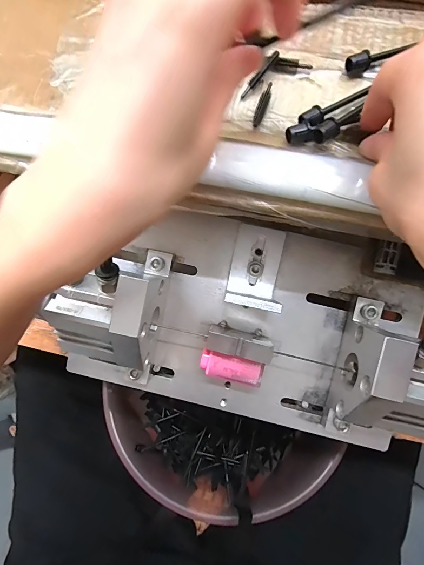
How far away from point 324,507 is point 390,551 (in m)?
0.080

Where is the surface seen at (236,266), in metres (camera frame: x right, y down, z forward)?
(0.020, -0.013, 0.255)

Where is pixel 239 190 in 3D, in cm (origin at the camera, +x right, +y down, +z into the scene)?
(1.5, -5.2, 17.9)

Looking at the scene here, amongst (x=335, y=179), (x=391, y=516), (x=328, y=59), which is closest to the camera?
(x=335, y=179)

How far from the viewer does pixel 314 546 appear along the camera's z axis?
40.2 centimetres

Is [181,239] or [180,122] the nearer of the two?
[180,122]

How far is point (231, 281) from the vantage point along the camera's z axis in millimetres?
256

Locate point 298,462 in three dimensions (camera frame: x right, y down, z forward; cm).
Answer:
(12.4, 25.9, 45.7)

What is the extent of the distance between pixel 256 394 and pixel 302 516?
0.289 meters

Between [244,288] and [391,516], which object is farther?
[391,516]

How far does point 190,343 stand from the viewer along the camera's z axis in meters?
0.270

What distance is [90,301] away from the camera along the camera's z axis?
0.700 feet

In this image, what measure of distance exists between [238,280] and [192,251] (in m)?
0.044

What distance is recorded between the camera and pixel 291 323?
0.853ft

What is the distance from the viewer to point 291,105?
197 mm

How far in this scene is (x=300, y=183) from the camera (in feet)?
0.561

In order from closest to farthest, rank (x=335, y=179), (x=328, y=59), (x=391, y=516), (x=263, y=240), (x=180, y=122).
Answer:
(x=180, y=122), (x=335, y=179), (x=328, y=59), (x=263, y=240), (x=391, y=516)

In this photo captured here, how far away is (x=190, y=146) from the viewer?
115mm

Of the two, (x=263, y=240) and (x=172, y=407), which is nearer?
(x=263, y=240)

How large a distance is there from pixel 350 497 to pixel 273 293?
33.5 centimetres

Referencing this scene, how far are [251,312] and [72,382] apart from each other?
342 millimetres

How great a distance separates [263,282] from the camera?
0.254 meters

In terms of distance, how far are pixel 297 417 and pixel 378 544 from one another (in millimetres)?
266
